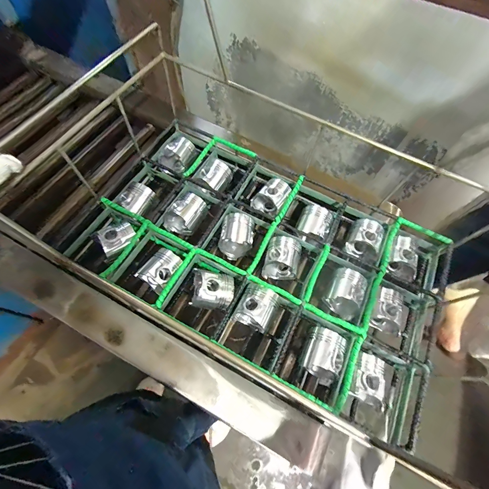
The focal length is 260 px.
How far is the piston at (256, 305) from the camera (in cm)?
59.5
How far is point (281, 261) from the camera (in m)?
0.605
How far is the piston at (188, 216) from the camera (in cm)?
67.1
